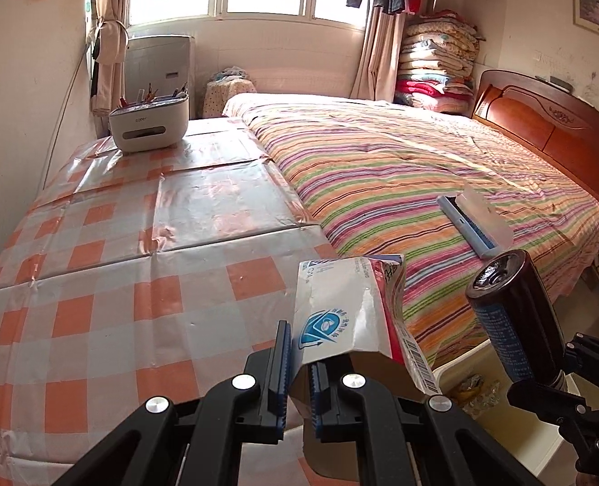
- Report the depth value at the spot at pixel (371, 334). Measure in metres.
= 0.096
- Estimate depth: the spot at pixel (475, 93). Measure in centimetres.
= 188.7
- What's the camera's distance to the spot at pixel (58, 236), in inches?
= 12.9
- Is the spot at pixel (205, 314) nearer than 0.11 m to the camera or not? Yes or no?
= No
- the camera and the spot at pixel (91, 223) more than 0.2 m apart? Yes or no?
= Yes
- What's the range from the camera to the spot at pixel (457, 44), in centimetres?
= 170.7
